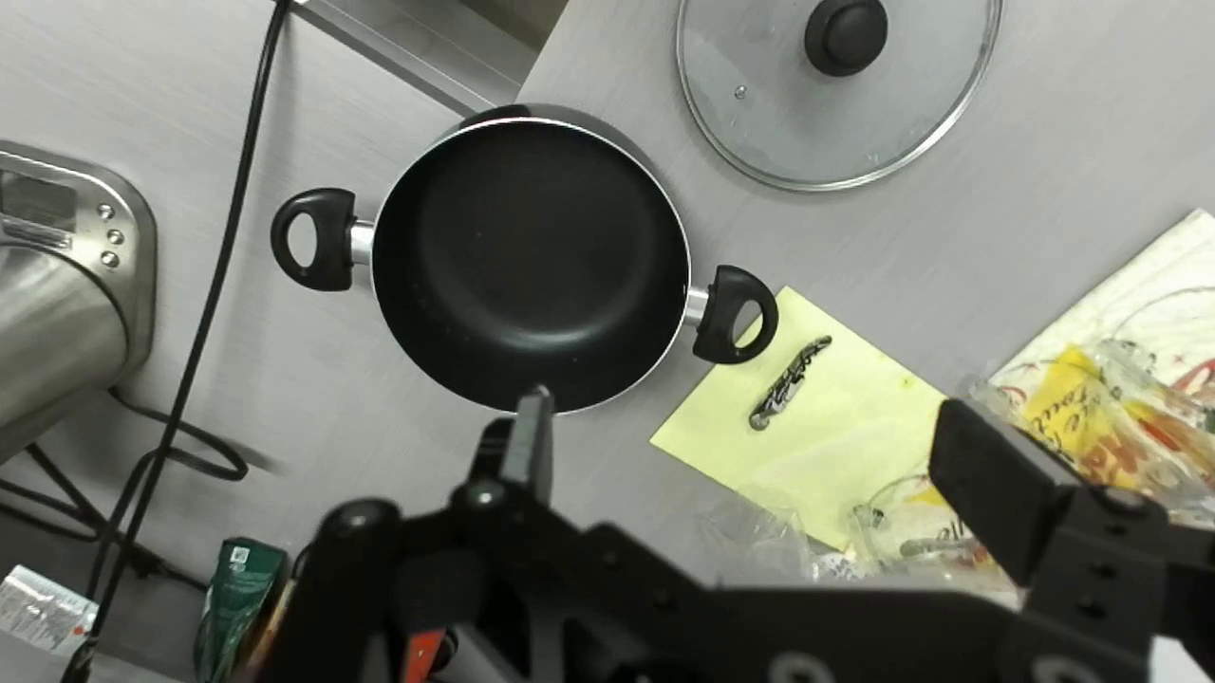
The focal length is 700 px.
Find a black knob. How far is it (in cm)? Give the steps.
Location: (850, 46)
Endpoints: (805, 38), (886, 38)
Apparent size = 886 - 805 = 81 px
Real size ~ 5.7 cm
Depth = focal length * real size / apparent size = 700 * 5.7 / 81 = 49.3 cm
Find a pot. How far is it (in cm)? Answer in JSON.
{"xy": [520, 248], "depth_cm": 62.5}
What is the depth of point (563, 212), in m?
0.609
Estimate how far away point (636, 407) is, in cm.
71.2
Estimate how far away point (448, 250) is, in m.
0.624
